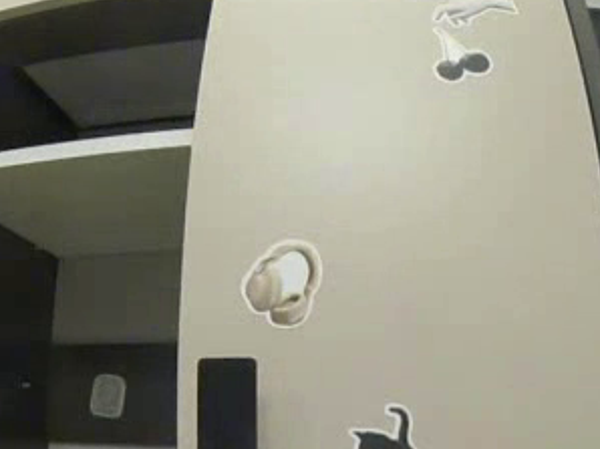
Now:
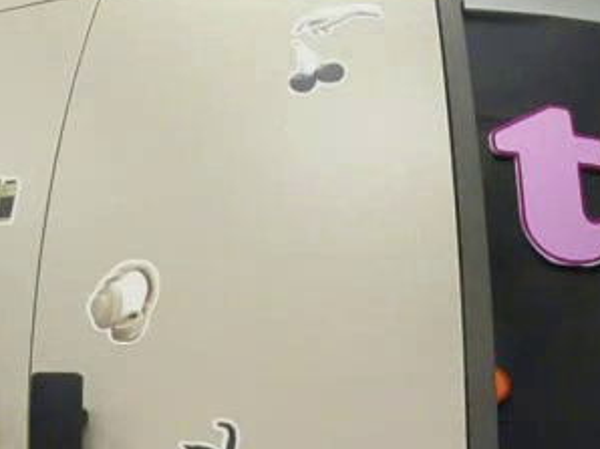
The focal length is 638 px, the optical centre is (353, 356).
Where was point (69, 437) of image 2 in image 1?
[242, 425]
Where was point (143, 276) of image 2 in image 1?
[303, 257]
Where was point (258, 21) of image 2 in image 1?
[389, 9]
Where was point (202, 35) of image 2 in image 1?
[336, 20]
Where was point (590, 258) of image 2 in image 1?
out of view
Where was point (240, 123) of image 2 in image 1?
[389, 109]
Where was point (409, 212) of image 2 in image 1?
[562, 202]
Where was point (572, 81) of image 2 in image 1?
out of view
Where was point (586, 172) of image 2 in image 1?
out of view
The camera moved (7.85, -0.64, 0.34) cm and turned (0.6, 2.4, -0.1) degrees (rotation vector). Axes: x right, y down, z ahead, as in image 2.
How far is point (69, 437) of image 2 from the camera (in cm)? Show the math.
Match in image 1: (242, 425)
Lens distortion: too large to triangulate
Depth by eye ≈ 30.3 cm
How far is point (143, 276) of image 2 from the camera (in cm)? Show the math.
Match in image 1: (303, 257)
Lens distortion: too large to triangulate
Depth by eye ≈ 35.5 cm
